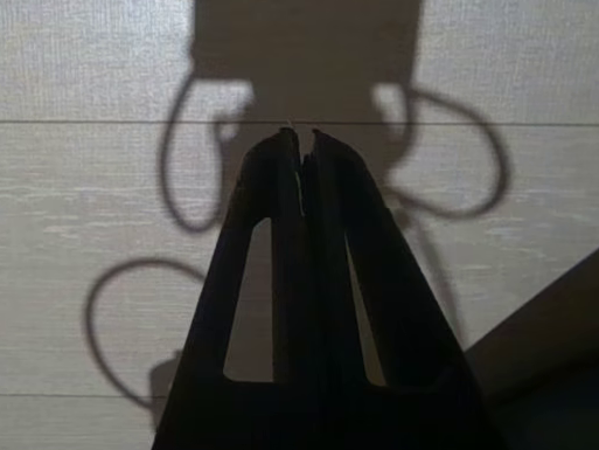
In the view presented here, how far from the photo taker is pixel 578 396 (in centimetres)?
49.5

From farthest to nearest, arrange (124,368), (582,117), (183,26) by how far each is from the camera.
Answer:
1. (124,368)
2. (582,117)
3. (183,26)

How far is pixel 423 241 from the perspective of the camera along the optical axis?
48.8 centimetres

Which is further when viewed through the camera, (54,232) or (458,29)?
(54,232)

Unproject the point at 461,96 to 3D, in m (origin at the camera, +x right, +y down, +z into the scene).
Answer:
(0.095, -0.076, 0.455)

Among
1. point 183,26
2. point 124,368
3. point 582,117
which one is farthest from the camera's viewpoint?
point 124,368

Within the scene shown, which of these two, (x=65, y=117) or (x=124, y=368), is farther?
(x=124, y=368)

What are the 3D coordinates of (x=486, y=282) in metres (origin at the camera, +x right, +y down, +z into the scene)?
(0.119, 0.036, 0.503)

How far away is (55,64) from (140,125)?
6.1 cm

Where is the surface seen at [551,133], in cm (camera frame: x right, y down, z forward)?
(15.0, -5.5, 46.7)

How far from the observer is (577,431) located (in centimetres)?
45.5

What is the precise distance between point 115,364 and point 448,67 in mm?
288

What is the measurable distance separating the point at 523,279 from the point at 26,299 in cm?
32.3

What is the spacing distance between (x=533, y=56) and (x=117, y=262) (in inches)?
11.06

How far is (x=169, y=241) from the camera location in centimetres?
47.6

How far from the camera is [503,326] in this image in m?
0.52

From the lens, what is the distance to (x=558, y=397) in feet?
1.65

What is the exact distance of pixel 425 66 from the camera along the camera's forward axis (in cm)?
44.6

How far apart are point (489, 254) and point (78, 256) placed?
262mm

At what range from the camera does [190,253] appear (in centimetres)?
48.1

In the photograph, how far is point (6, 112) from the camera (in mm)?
437

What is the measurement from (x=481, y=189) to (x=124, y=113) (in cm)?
22.3

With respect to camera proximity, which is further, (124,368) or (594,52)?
(124,368)
